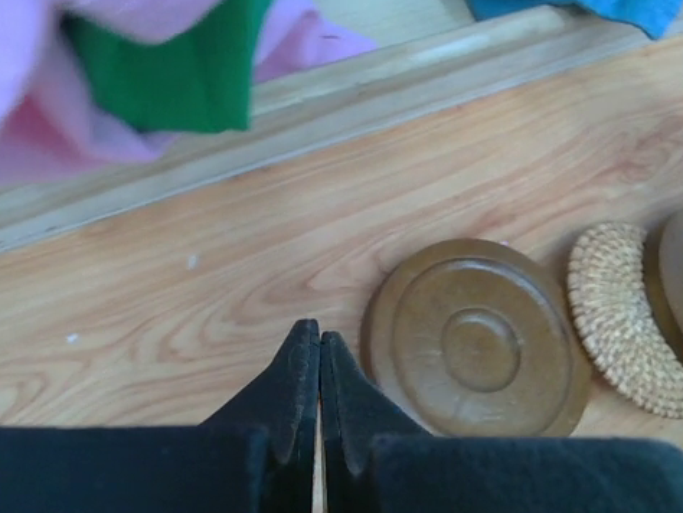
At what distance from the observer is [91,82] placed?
164mm

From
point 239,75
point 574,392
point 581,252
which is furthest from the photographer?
point 581,252

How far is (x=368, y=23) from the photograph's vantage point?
344 millimetres

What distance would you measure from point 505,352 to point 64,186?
8.27 inches

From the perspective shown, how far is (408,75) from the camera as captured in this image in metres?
0.28

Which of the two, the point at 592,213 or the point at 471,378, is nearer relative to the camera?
the point at 471,378

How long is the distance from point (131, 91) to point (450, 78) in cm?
18.8

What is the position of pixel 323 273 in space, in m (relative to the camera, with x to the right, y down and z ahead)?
(-0.009, 0.008, 0.285)

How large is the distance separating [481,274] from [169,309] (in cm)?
15.1

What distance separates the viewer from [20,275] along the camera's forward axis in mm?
252

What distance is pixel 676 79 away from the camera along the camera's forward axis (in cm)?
39.1

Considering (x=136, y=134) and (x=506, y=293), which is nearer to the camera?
(x=136, y=134)

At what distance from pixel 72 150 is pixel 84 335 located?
0.330 ft

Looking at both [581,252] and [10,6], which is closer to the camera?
[10,6]

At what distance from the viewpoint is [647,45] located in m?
0.40

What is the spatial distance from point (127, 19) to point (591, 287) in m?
0.26

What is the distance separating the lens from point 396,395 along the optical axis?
247 mm

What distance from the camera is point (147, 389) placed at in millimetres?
246

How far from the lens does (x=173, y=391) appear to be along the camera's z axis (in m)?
0.25

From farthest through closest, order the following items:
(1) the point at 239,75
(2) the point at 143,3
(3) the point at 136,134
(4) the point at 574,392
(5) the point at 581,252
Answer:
(5) the point at 581,252 → (4) the point at 574,392 → (3) the point at 136,134 → (1) the point at 239,75 → (2) the point at 143,3

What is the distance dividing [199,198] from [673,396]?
0.26 meters

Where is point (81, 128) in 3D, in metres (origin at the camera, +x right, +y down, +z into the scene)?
(-0.081, -0.040, 0.172)

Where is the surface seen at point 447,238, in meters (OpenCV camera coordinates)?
(0.057, -0.010, 0.307)
